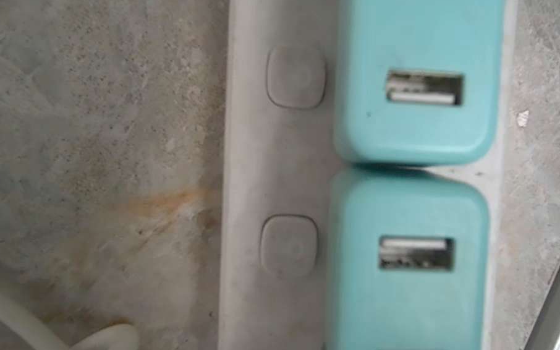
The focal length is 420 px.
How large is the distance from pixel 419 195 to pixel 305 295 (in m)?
0.058

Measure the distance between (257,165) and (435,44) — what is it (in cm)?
6.0

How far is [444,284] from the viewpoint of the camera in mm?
64

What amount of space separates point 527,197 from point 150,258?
13.2 cm

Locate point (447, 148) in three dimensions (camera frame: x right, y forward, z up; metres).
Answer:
(0.027, 0.063, 0.004)

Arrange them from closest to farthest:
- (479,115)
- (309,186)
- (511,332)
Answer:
(479,115), (309,186), (511,332)

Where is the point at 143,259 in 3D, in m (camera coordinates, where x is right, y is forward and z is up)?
(-0.043, 0.148, -0.026)

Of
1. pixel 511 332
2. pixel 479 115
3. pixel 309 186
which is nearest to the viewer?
pixel 479 115

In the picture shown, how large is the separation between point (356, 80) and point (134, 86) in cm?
10.0

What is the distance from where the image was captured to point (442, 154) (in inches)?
2.49

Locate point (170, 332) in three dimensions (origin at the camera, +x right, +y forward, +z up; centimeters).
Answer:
(-3.5, 14.8, -5.0)

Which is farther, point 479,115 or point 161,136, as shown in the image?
point 161,136

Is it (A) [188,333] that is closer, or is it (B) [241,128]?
(B) [241,128]

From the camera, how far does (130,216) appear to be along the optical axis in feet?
0.484

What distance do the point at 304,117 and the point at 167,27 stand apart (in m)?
0.061

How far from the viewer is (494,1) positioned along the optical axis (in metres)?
0.061

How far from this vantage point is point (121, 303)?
0.490 feet

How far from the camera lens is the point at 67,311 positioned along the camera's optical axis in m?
0.151

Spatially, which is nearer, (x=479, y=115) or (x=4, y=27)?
(x=479, y=115)

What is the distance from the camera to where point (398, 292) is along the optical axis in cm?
6.4

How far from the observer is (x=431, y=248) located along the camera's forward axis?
6.5 centimetres

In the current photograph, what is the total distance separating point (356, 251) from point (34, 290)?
12.7 centimetres

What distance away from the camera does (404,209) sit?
2.51 inches
